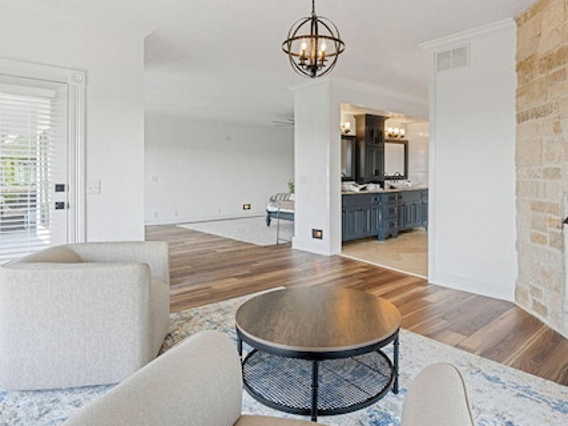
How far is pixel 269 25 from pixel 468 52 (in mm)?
1974

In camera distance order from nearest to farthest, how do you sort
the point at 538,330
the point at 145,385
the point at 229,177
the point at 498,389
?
the point at 145,385 → the point at 498,389 → the point at 538,330 → the point at 229,177

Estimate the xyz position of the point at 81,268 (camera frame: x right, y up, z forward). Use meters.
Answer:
(-1.02, -0.28, 2.20)

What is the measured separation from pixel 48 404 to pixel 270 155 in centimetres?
998

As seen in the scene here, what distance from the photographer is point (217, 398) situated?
3.68ft

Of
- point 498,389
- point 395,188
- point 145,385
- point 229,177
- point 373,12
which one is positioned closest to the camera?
point 145,385

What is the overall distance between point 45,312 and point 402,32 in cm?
370

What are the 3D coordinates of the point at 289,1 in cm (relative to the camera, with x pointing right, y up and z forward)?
(6, 172, 330)

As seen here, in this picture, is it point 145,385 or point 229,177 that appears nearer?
point 145,385

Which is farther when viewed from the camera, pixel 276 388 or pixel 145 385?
pixel 276 388

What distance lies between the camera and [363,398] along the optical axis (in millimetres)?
2000

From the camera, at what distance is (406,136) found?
898cm

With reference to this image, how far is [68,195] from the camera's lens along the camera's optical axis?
3.67m

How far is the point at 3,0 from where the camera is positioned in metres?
3.36

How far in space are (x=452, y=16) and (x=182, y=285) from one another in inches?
146

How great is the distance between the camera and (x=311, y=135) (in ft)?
19.8

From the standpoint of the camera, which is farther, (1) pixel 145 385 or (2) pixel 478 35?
(2) pixel 478 35

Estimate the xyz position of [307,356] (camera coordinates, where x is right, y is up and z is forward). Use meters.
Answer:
(0.11, -0.63, 1.76)

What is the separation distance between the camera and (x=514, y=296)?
348cm

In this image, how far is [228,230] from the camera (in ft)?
28.1

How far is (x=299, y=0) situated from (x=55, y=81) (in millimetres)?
2139

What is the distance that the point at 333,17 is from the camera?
3.58 metres

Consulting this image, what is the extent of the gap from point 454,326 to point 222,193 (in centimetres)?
850
